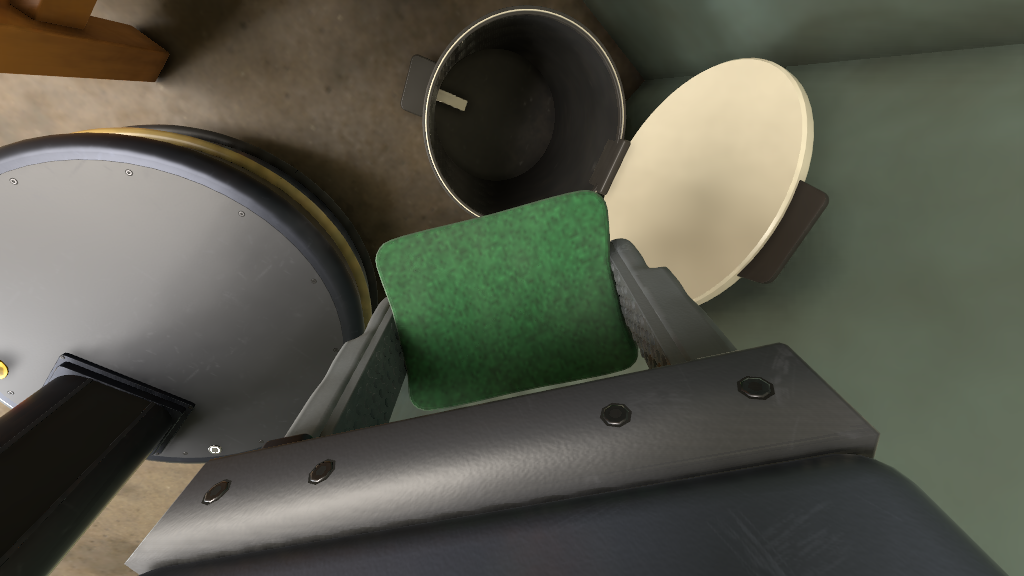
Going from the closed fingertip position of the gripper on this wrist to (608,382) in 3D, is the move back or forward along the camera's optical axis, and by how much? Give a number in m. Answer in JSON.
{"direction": "back", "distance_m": 0.091}

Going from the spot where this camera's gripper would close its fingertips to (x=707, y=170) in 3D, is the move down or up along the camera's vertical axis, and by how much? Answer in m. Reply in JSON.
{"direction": "up", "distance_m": 0.107}

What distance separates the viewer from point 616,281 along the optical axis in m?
0.129

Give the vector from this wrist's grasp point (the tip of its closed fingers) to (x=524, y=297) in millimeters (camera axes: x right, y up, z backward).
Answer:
(7, -3, 18)

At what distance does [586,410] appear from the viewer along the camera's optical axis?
0.061 meters

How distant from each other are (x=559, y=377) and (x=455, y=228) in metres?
0.066

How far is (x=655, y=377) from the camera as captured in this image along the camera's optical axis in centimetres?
6.3

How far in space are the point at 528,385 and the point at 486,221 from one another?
0.062m

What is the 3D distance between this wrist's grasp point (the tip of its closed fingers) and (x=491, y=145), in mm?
670

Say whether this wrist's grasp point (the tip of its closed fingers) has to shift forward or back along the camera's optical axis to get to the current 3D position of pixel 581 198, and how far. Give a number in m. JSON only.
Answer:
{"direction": "back", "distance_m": 0.023}

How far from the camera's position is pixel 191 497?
6.8cm

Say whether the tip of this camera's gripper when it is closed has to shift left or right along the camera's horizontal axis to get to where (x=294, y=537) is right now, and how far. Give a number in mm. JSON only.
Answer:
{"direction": "left", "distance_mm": 30}

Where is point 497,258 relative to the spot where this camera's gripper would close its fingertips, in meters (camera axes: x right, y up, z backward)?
(-0.003, 0.011, 0.017)

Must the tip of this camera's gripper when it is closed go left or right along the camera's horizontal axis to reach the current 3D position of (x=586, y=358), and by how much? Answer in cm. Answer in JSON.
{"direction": "right", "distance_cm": 2.9}

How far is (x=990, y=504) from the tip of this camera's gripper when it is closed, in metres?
0.237

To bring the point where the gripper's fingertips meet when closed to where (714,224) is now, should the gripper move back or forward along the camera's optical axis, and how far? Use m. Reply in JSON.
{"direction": "forward", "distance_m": 0.167}

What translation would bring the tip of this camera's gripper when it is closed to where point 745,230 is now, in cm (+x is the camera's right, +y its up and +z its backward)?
(18.2, 4.5, -13.8)

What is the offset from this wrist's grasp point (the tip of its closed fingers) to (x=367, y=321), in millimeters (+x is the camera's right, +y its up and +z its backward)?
(-272, -63, -569)

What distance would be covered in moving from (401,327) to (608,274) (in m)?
0.076

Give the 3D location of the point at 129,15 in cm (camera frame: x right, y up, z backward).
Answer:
(-61.6, 43.9, -61.4)
